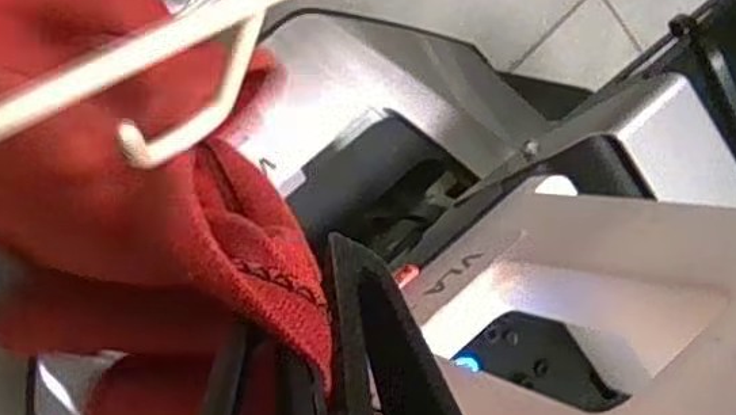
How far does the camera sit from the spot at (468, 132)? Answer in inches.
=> approx. 27.7 inches
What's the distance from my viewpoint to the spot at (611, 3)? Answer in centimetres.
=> approx. 108.2 centimetres
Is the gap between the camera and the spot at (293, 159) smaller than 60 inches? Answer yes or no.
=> yes
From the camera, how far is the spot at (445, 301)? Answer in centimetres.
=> approx. 42.5 centimetres
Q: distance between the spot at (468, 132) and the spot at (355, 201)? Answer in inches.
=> approx. 4.1 inches
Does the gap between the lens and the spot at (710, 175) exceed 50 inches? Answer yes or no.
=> no
